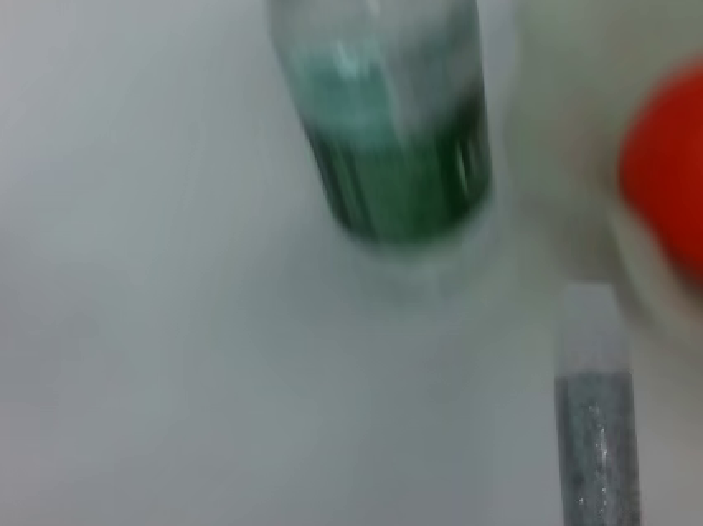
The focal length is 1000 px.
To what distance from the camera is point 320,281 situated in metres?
0.387

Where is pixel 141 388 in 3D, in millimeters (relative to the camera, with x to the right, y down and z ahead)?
(-78, 46, 374)

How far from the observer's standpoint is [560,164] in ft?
1.104

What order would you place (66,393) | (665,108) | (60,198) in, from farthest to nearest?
(60,198) > (66,393) > (665,108)

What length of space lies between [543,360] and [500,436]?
1.27 inches

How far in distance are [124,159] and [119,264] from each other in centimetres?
5.9

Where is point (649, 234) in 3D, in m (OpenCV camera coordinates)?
(0.096, -0.009, 0.323)

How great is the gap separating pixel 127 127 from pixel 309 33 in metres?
0.208

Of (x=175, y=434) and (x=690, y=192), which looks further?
(x=175, y=434)

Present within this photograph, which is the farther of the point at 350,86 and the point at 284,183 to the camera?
the point at 284,183

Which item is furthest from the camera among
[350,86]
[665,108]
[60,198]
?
[60,198]

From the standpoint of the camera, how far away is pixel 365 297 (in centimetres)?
37.9

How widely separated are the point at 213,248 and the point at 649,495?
192mm

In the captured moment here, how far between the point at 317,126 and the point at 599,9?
13.0cm

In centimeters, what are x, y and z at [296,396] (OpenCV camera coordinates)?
(-2.0, 4.8, 36.0)

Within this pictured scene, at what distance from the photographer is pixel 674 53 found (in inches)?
14.57

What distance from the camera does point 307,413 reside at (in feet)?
1.164

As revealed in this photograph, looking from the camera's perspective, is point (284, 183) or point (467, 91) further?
point (284, 183)

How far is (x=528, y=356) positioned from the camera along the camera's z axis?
0.350m

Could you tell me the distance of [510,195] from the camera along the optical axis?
39.4 centimetres

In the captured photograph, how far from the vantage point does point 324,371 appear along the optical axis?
363 mm

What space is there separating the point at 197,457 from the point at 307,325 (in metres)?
0.062

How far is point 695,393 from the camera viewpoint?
0.331 metres
